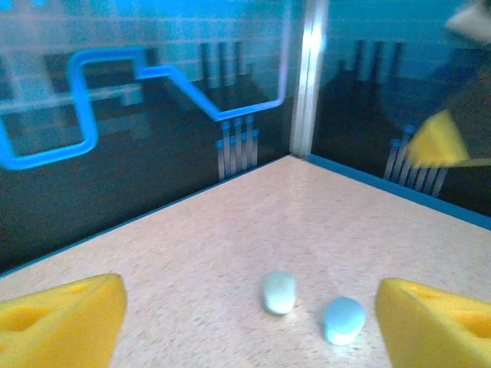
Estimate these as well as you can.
- If I flick the blue case at (x=342, y=320) sideways toward whichever left-or-right border of the image is farthest, does it go left or right?
= left
- Which border of the frame, left or right, lies nearest the blue case at (x=342, y=320)?
= right
